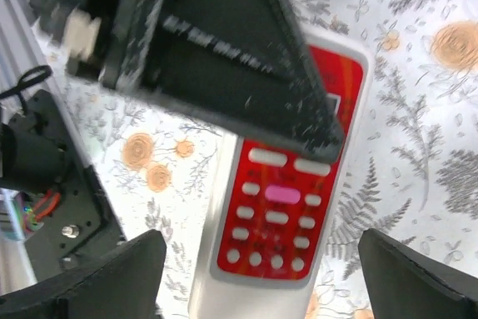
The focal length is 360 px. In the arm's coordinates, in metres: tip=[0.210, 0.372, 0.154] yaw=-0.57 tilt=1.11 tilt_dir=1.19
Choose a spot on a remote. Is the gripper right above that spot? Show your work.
Remote: at (276, 193)
Spot straight below the gripper: (261, 237)
Gap right in the image ~ 0.009 m
Gap up in the image ~ 0.016 m
Image right, in the arm's axes = (cos(yaw), sin(yaw)) = (cos(-0.57), sin(-0.57)) = (0.842, -0.540)
Image up, in the arm's axes = (-sin(yaw), cos(yaw)) = (0.540, 0.842)
Move = gap right * image right + gap up * image up = 0.009 * (0.842, -0.540) + 0.016 * (0.540, 0.842) = (0.016, 0.009) m
New position = tip + move = (0.210, 0.372) + (0.016, 0.009) = (0.226, 0.381) m
Length of the move = sqrt(0.016**2 + 0.009**2) = 0.018 m
Lined up (within 0.02 m)? 0.018 < 0.02, so yes
